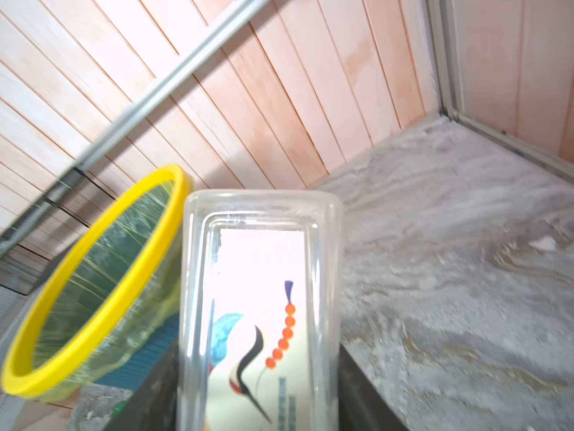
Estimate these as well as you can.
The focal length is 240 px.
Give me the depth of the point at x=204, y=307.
Around 7.0 cm.
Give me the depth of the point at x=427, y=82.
Around 55.9 cm.
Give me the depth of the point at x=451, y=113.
Around 57.4 cm.
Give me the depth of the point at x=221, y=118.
Around 52.4 cm.
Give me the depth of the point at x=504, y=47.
Around 41.9 cm.
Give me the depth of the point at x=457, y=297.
Around 34.4 cm.
